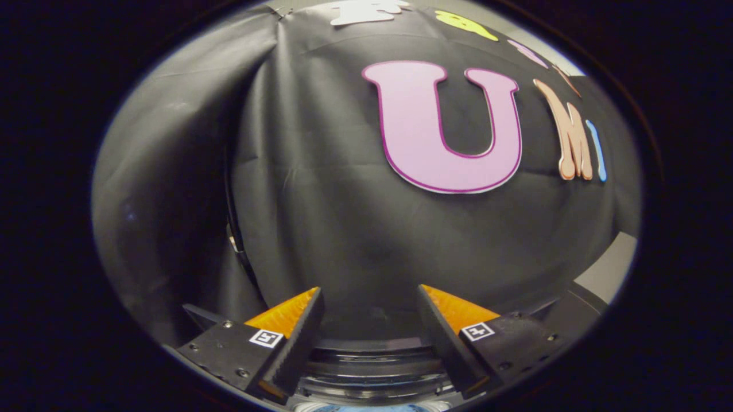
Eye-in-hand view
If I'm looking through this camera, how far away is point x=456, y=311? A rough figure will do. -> 87 mm
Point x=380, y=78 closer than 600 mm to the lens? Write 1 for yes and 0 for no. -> 1
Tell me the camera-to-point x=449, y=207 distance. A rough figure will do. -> 302 mm
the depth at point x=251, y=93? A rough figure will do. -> 241 mm
